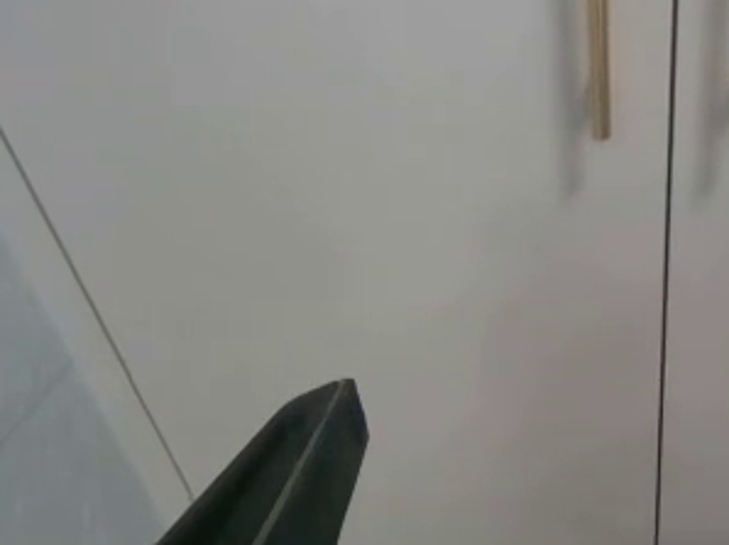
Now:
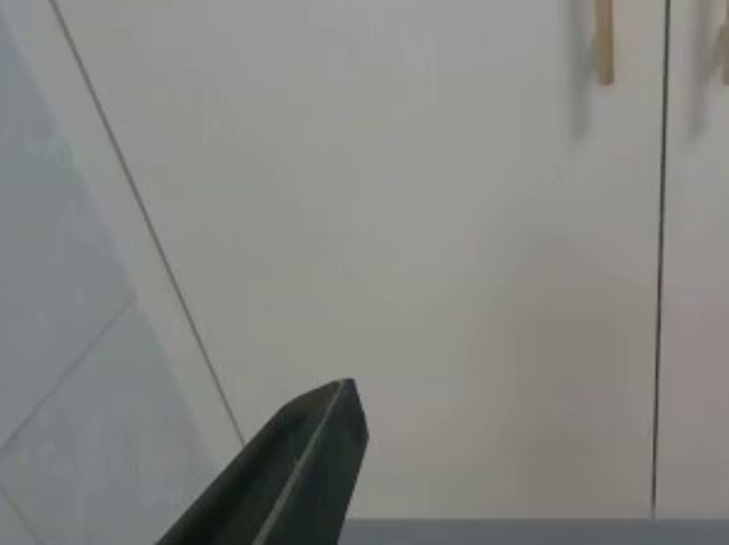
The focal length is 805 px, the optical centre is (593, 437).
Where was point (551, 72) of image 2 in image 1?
[537, 121]
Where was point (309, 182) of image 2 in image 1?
[260, 243]
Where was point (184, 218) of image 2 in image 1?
[119, 282]
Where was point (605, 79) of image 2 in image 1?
[600, 133]
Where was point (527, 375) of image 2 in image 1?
[513, 448]
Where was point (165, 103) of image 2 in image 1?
[88, 156]
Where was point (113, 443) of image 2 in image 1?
[42, 536]
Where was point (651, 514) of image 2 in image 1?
out of view
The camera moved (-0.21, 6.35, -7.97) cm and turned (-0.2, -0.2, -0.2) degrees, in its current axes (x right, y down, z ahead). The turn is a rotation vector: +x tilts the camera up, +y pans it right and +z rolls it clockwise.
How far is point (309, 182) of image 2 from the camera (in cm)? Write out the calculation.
Same point in image 1: (260, 243)
Lens distortion: small
Without the rotation = (260, 243) rotated by (0.2, 0.2, 0.2) degrees = (264, 239)
Disparity in y = 239 − 182 = 57 px
Pixels from centre = 239 − 437 = -198 px
Depth = (focal length × move down − pixels from centre × move ahead) / disparity = (805 × 6.35 − (-198) × (-7.97)) / 57 = (5111.75 − 1578.06) / 57 = 3533.69 / 57 = 62.0 cm
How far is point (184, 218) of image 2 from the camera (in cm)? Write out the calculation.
Same point in image 1: (119, 282)
Lens distortion: small
Without the rotation = (119, 282) rotated by (0.2, 0.2, 0.2) degrees = (123, 278)
Disparity in x = 123 − 184 = -61 px
Pixels from centre = 123 − 593 = -470 px
Depth = (focal length × move right − pixels from centre × move ahead) / disparity = (805 × (-0.21) − (-470) × (-7.97)) / (-61) = (-169.05 − 3745.9) / (-61) = -3914.95 / (-61) = 64.2 cm
